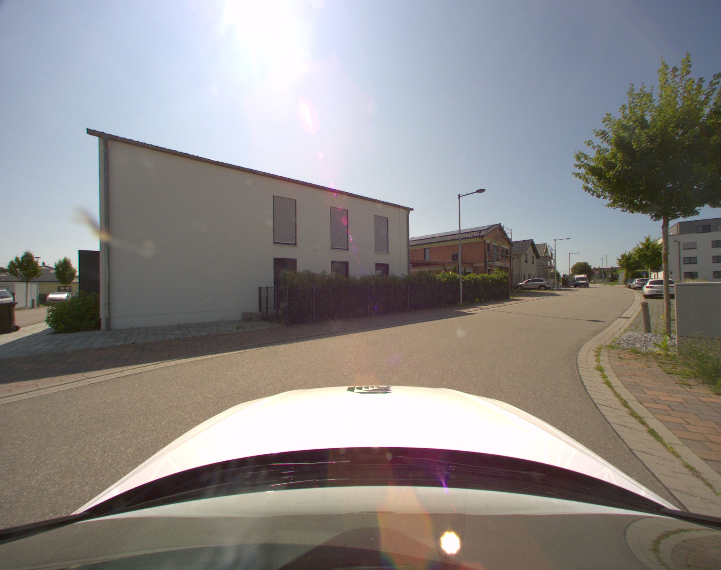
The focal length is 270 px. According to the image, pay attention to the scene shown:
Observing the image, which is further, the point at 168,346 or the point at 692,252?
the point at 692,252

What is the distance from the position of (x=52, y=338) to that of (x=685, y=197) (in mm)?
15701

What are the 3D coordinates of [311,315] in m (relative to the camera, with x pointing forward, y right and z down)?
(9.72, -1.94, 1.15)

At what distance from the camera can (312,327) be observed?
8789 millimetres

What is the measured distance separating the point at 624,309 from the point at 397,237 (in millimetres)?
12041

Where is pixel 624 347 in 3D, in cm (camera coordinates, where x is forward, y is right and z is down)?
(592, 568, 140)

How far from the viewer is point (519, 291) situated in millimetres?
31403

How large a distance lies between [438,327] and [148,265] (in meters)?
9.84

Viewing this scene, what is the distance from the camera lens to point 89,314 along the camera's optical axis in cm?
853

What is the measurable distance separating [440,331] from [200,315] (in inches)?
337

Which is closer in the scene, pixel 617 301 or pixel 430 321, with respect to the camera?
pixel 430 321

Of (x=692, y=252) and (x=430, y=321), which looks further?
(x=692, y=252)

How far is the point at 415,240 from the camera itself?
3597cm

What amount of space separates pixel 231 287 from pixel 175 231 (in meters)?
2.69

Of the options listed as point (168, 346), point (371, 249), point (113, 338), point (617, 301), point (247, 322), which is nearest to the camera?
point (168, 346)

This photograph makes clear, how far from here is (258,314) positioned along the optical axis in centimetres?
1058

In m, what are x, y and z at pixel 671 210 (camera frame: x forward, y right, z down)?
(6.20, 7.03, -1.65)

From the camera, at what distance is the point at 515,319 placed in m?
10.6

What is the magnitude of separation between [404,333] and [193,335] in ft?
19.4

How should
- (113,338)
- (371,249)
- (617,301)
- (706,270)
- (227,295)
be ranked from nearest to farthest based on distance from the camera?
1. (113,338)
2. (227,295)
3. (371,249)
4. (617,301)
5. (706,270)

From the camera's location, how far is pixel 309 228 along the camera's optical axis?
12724mm

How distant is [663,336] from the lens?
210 inches

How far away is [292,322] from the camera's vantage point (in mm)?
9447
